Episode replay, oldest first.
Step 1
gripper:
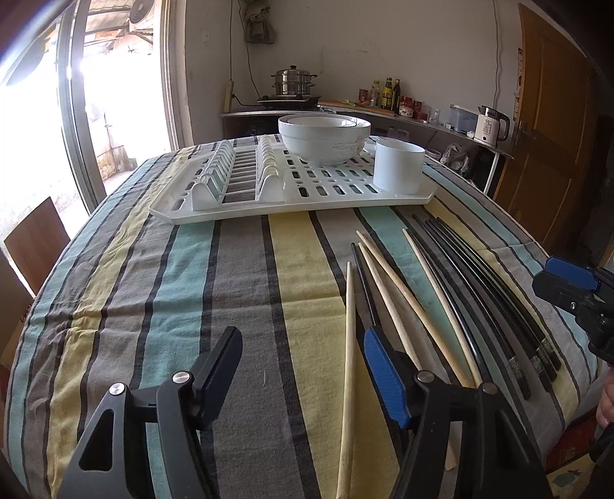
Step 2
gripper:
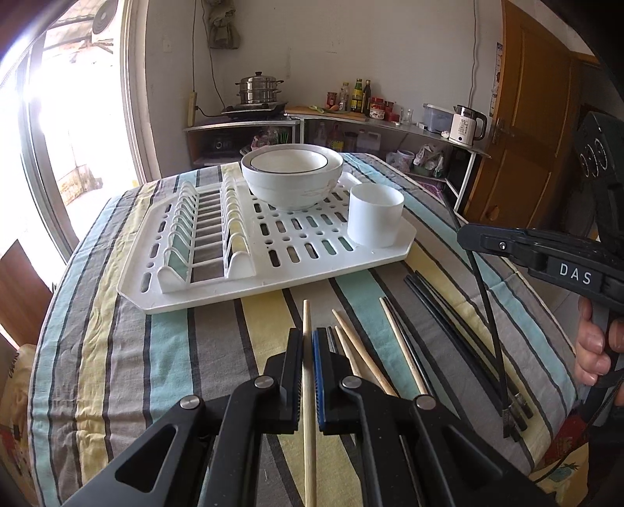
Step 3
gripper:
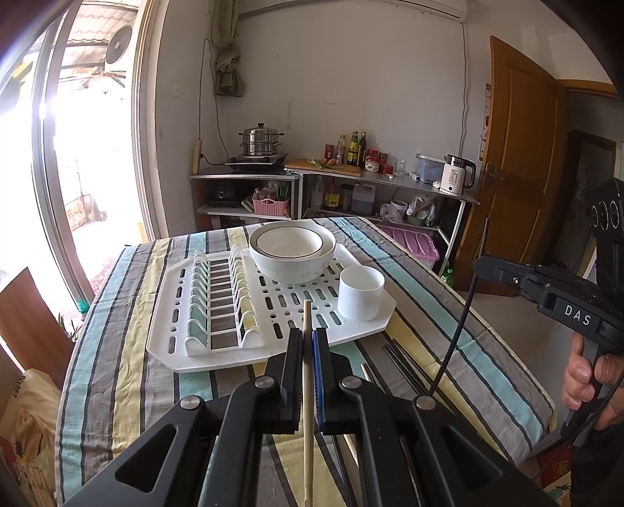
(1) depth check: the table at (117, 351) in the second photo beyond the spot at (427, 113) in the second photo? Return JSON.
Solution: {"result": false}
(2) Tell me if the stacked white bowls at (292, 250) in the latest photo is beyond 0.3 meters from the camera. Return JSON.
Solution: {"result": true}
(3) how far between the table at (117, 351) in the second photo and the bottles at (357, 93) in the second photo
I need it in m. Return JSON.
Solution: {"result_m": 1.739}
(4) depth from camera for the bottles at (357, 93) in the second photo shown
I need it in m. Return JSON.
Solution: {"result_m": 1.240}
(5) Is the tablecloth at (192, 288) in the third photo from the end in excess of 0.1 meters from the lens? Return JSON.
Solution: {"result": true}
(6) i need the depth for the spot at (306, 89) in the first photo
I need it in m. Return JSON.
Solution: {"result_m": 1.214}
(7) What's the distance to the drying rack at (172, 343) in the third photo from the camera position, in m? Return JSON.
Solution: {"result_m": 0.295}
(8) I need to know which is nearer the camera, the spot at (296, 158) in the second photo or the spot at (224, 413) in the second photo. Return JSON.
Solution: {"result": "spot at (224, 413) in the second photo"}
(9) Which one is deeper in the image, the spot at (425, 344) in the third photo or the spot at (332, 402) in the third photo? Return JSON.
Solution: {"result": "spot at (425, 344) in the third photo"}
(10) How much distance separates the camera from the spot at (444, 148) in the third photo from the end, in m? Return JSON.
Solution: {"result_m": 1.339}
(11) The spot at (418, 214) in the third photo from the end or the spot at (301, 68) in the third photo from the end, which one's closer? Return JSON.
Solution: {"result": "spot at (418, 214) in the third photo from the end"}
